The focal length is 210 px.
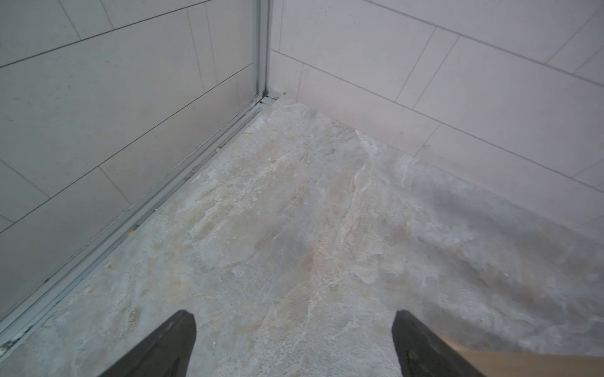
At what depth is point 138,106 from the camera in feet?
0.937

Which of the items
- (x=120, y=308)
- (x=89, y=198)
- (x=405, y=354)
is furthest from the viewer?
(x=89, y=198)

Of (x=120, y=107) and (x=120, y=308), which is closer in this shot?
(x=120, y=308)

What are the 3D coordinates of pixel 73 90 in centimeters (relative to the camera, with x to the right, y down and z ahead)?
(-23.1, -10.6, 22.2)

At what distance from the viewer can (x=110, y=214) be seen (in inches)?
12.76

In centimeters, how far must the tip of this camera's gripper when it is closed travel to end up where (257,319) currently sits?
17.8

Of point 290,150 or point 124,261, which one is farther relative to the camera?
point 290,150

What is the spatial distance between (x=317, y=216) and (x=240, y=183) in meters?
0.132

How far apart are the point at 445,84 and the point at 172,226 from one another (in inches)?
19.87

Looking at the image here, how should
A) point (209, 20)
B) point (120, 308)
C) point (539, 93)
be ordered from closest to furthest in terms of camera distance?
point (120, 308)
point (209, 20)
point (539, 93)

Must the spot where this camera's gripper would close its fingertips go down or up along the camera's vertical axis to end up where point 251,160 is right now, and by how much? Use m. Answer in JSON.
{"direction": "up", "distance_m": 0.110}

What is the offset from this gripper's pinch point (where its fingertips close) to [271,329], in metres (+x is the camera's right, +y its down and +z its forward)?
(-0.025, 0.092, 0.148)

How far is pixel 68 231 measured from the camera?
0.282 m

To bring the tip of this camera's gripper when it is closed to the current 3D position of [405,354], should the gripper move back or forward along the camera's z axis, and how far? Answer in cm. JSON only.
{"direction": "back", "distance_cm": 1.8}

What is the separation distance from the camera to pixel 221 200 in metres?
0.321

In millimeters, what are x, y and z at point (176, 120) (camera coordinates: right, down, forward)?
(-192, -119, 347)

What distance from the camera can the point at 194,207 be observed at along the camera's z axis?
0.310 metres

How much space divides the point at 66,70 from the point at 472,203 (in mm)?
595

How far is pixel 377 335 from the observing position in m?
0.254

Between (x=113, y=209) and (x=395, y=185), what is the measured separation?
46.7cm

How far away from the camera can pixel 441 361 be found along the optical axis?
0.062 meters

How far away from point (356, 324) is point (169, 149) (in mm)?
377

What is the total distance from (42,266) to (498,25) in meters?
0.714

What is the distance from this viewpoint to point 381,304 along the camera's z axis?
27.3 cm

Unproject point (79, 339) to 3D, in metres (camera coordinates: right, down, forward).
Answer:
(-0.220, 0.137, 0.217)

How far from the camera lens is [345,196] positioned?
1.166 feet

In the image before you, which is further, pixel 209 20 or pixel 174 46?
pixel 209 20
